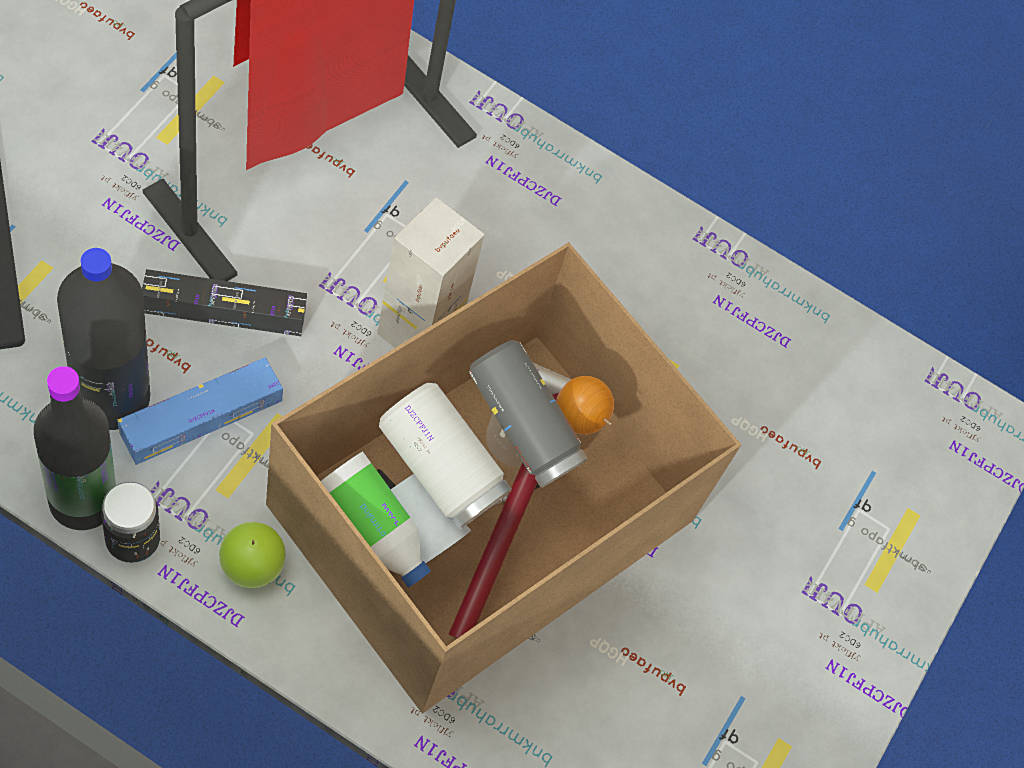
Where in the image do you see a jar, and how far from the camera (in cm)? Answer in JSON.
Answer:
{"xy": [527, 412], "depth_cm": 189.2}

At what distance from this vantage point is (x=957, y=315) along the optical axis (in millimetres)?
3287

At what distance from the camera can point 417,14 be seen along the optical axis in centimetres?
341.0

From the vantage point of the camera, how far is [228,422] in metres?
2.06

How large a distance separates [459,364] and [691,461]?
29.1 centimetres

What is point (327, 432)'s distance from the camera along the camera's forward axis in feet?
6.41

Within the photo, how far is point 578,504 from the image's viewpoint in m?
2.08

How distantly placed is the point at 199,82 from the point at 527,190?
441 mm

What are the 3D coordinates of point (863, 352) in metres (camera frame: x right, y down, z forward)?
(0.443, -0.040, 2.236)

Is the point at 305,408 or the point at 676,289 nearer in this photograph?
the point at 305,408

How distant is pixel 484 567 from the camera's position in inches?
77.22

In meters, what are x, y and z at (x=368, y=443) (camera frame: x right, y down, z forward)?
(-0.168, 0.070, 2.075)

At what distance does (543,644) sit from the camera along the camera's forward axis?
2001 mm

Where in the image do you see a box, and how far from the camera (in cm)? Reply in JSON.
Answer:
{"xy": [200, 410], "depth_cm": 202.6}

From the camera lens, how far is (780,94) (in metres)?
3.46

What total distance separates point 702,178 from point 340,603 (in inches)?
62.74

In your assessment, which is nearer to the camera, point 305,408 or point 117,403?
point 305,408

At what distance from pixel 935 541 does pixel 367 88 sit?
871mm

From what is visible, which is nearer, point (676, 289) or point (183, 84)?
point (183, 84)
